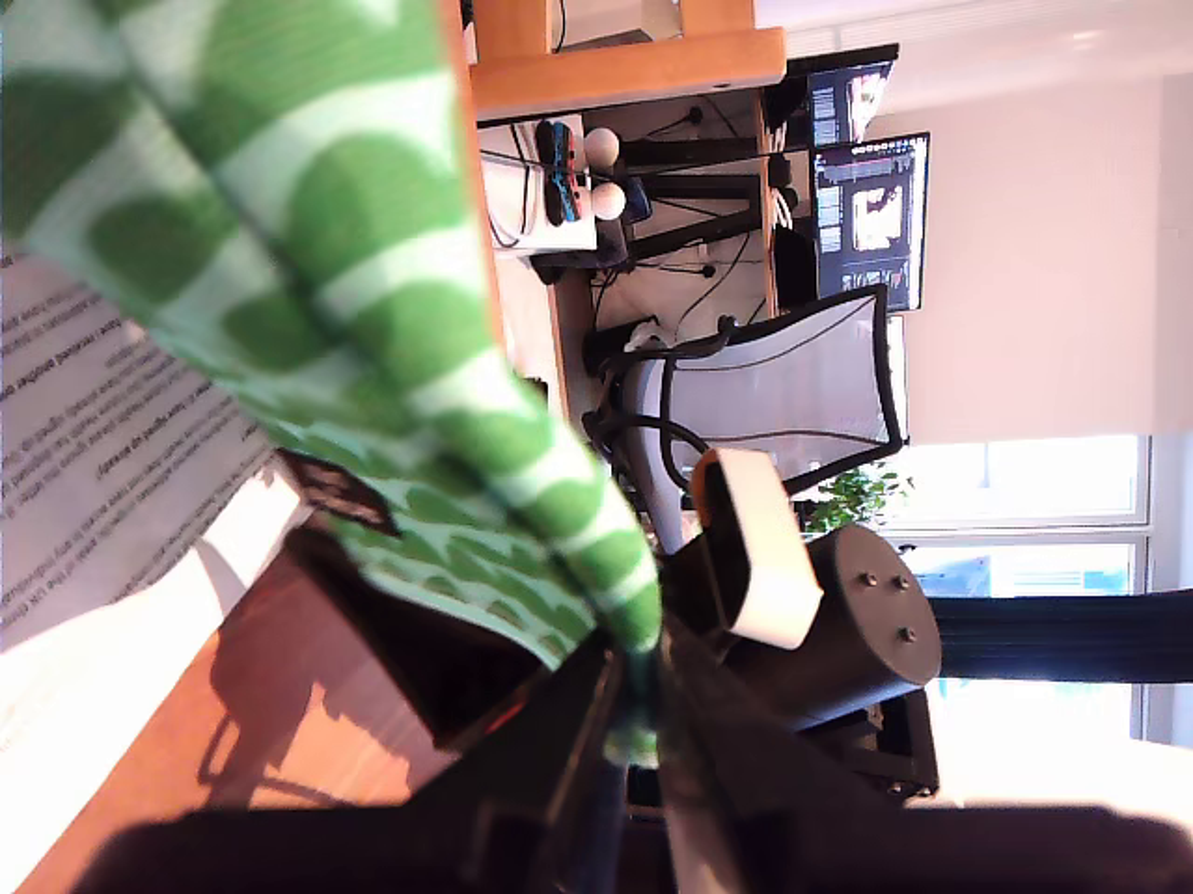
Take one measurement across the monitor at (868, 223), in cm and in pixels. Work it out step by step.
Physical span ≈ 36.1 cm
Edge pixels: (817, 223), (923, 223)
Span in the image = 923 - 817 = 106 px
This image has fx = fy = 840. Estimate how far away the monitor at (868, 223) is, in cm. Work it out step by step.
Depth = focal length * physical span / span in the image = 840 * 36.1 / 106 = 286.1 cm
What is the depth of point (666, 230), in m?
3.097
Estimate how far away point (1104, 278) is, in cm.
325.9
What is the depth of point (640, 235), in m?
3.114
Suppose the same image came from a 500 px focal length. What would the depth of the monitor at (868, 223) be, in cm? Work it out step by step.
Depth = focal length * physical span / span in the image = 500 * 36.1 / 106 = 170.3 cm
